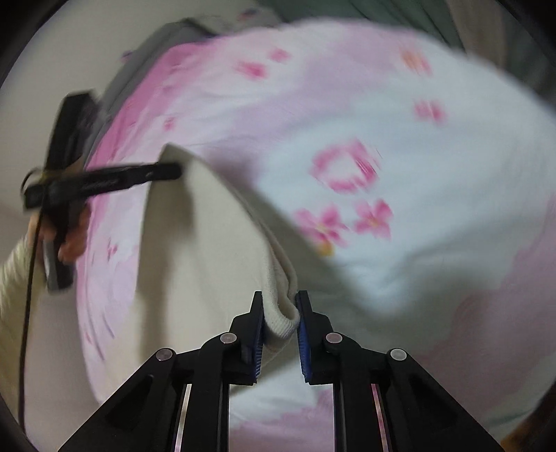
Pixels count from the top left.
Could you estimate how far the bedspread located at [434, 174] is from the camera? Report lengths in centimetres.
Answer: 15.2 centimetres
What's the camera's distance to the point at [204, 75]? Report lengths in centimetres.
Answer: 41.5 centimetres
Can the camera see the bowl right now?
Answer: no
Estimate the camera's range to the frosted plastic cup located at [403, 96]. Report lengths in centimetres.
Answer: no frosted plastic cup in view
